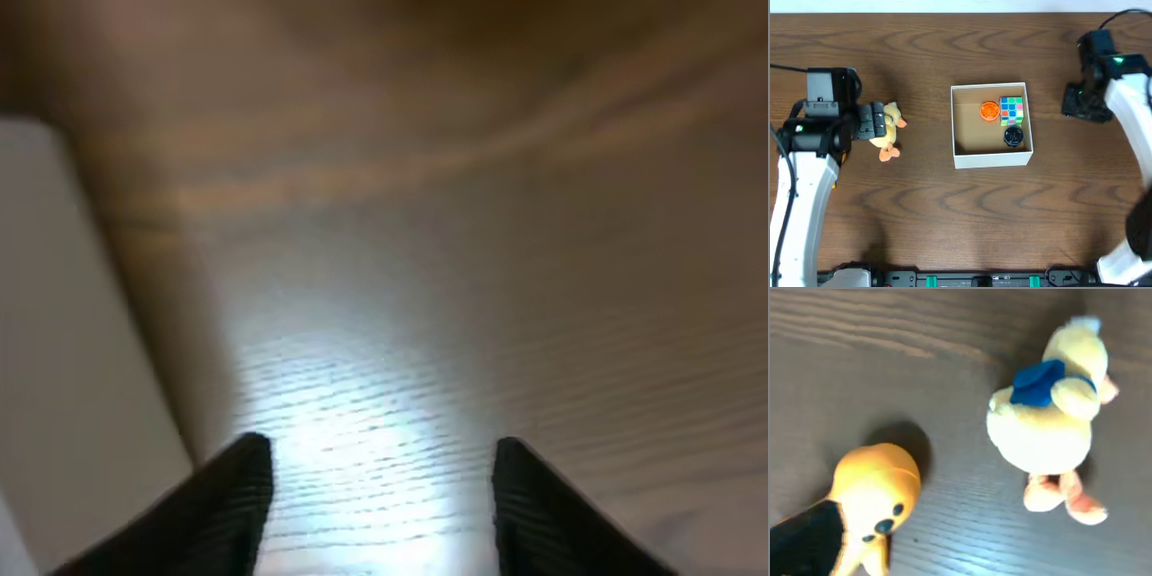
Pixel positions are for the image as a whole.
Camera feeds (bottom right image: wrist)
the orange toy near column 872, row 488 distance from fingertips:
6.4 inches
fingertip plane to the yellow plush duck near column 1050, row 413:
5.3 inches
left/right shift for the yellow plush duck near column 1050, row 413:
Right: 1.4 inches
